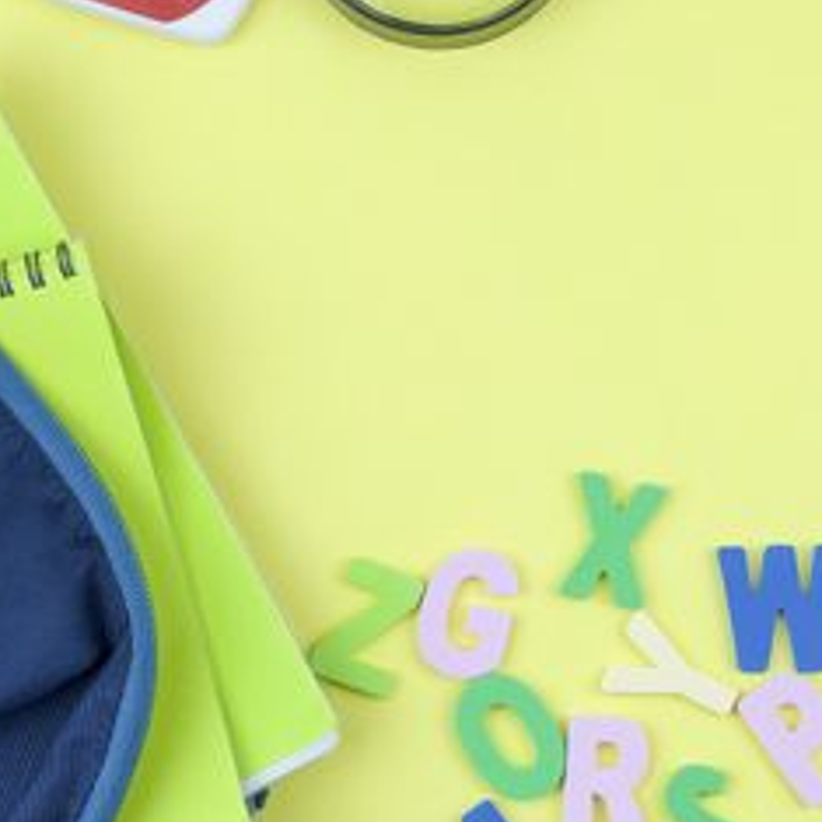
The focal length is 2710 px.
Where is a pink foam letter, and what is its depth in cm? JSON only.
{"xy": [792, 732], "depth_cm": 69.0}
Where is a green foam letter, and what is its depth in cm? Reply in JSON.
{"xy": [365, 627], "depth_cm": 70.1}
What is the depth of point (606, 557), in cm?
70.0
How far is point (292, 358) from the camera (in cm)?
71.5
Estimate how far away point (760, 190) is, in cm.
71.2
